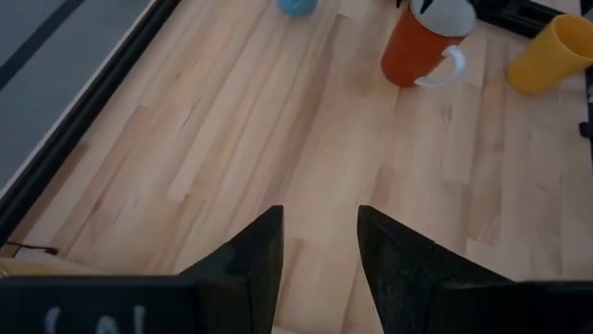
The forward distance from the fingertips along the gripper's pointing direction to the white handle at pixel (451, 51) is 332 mm.
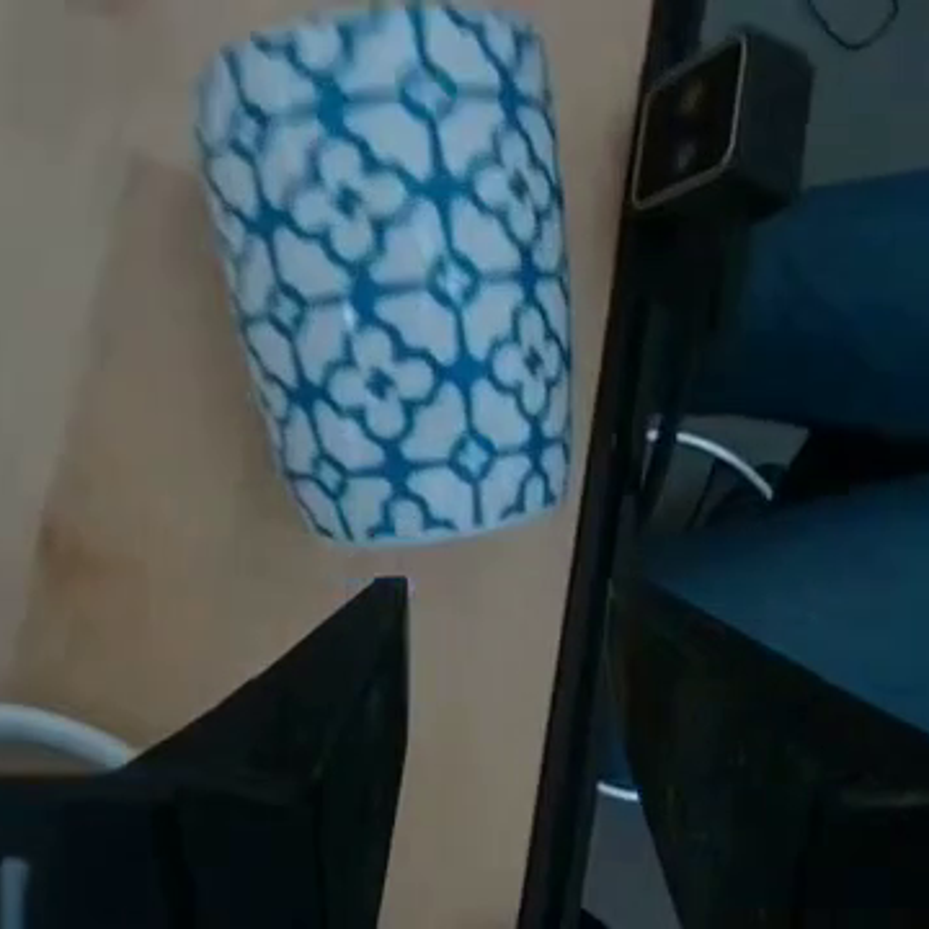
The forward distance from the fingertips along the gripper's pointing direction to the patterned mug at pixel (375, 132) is 75 mm.
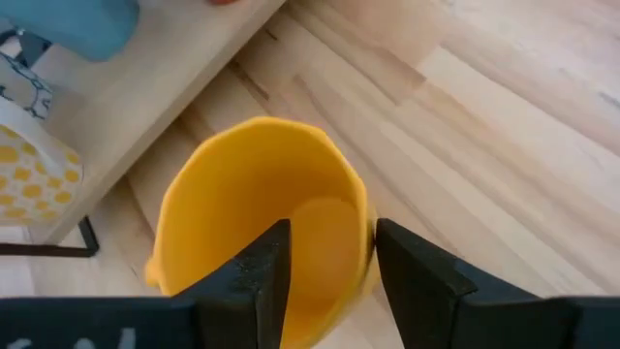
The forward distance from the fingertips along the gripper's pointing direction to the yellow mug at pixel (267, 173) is 55 mm.
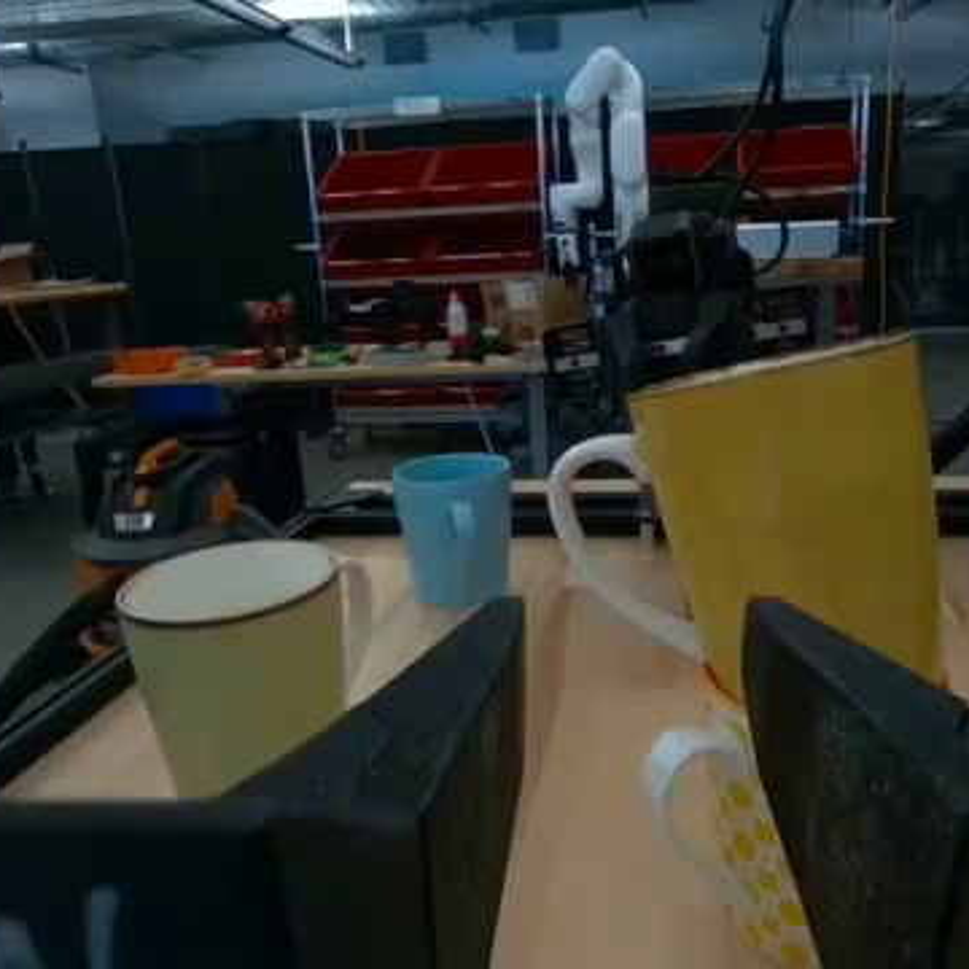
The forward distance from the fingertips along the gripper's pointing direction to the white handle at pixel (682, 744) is 156 mm.
